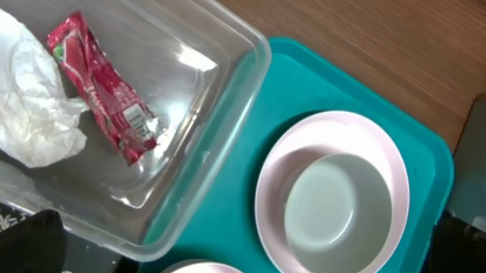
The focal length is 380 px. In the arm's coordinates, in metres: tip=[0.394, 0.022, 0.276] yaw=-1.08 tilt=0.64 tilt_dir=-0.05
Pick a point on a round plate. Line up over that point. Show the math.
Round plate: at (334, 132)
Going straight down, the gripper lands at: (141, 155)
Offset right in the image ≈ 0.201 m
Offset up in the image ≈ 0.022 m
Image right, in the arm's axes = (cos(yaw), sin(yaw)) = (cos(-1.08), sin(-1.08)) = (0.471, -0.882)
Image up, in the arm's axes = (-sin(yaw), cos(yaw)) = (0.882, 0.471)
Move = offset right * image right + offset up * image up = 0.201 * (0.471, -0.882) + 0.022 * (0.882, 0.471) = (0.114, -0.167) m
Goal = tip + move = (0.394, 0.022) + (0.114, -0.167) = (0.508, -0.145) m
Length of the move = sqrt(0.114^2 + (-0.167)^2) = 0.202 m
Lined up already (within 0.02 m)? 0.202 >= 0.02, so no
